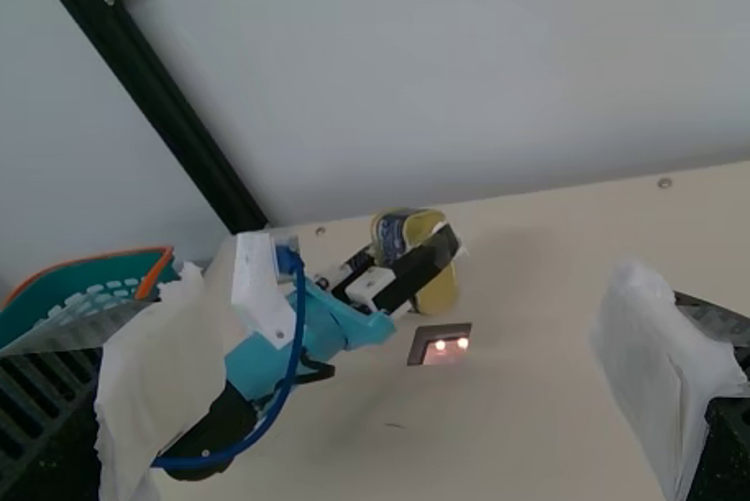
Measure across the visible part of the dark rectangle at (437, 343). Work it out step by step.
Actual span ≈ 5.8 cm
Opposite edges: (412, 346), (468, 341)
Apparent span = √((468 − 412)² + (346 − 341)²) = 56 px
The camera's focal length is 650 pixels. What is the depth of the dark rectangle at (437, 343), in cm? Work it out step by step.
Distance = focal length × actual span / apparent span = 650 × 5.8 / 56 = 67.3 cm
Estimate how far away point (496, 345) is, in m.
0.622
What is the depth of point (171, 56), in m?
0.780
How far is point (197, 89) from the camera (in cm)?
80.7
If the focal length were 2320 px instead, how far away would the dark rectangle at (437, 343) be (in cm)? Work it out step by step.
Distance = focal length × actual span / apparent span = 2320 × 5.8 / 56 = 240.3 cm
